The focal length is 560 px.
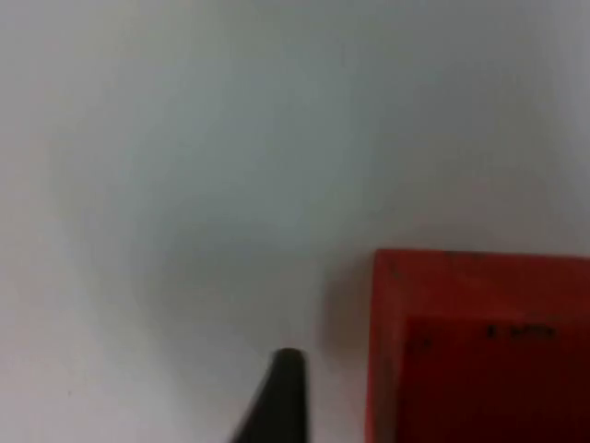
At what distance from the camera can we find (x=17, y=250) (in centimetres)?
13.3

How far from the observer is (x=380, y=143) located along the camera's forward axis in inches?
4.87

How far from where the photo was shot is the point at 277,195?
0.127 meters

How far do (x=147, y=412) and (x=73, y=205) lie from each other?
5.3cm

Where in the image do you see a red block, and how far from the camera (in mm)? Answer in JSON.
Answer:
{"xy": [478, 351], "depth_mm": 87}

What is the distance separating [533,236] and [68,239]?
0.105 metres

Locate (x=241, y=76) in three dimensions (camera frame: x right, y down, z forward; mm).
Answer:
(-11, -36, 124)

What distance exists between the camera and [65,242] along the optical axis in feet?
0.432

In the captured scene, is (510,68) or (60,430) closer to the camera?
(510,68)

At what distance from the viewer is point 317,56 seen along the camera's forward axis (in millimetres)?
123

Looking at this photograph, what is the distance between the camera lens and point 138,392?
0.137 meters

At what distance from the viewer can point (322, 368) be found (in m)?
0.132

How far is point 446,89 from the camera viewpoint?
12.1 centimetres

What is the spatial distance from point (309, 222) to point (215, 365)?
4.1cm

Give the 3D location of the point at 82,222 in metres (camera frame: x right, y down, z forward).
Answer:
(-0.049, -0.003, 0.131)

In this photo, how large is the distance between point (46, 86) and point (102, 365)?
0.066m
